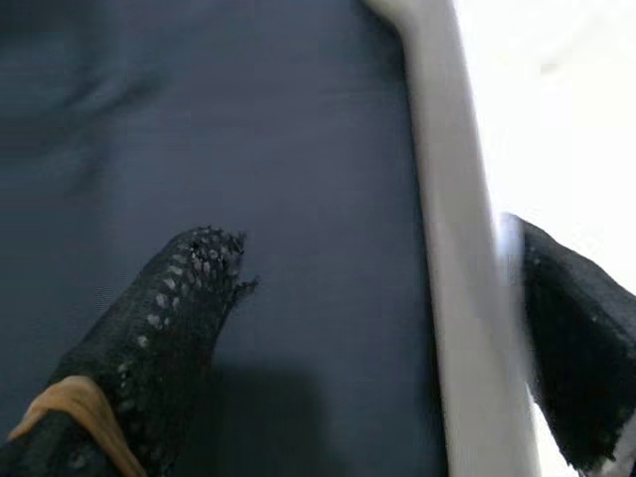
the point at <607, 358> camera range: 2.6 inches
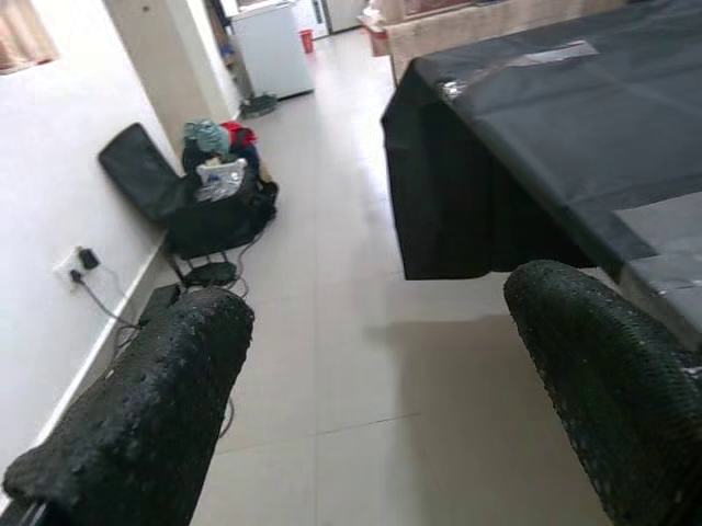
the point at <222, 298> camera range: 3.6 inches
